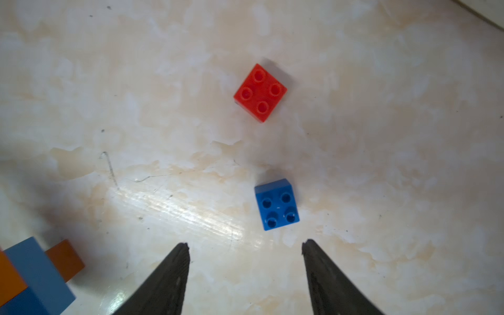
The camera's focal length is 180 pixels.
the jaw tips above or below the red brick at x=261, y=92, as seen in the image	below
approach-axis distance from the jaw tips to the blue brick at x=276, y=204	5.4 cm
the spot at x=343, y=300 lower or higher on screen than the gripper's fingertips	lower
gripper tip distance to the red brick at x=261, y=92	10.9 cm
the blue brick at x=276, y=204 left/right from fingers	2.5 cm to the right
